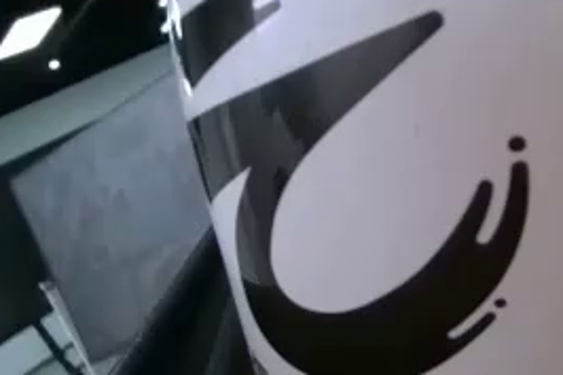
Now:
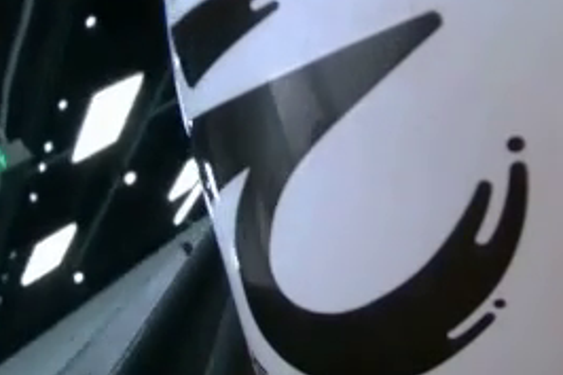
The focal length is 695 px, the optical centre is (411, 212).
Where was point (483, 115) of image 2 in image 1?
moved
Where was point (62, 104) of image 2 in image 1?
out of view
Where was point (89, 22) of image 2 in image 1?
out of view
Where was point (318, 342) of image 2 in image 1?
on the gripper
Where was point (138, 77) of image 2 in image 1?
out of view
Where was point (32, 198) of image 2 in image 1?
out of view
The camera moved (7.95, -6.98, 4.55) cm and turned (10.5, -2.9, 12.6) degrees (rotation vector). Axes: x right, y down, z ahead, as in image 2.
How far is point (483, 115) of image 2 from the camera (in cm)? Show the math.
Same point in image 1: it moved, so can't triangulate
Depth by eye ≈ 6.0 cm
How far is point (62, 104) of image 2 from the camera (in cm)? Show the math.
Same point in image 1: out of view, so can't triangulate
Depth by eye ≈ 388.6 cm
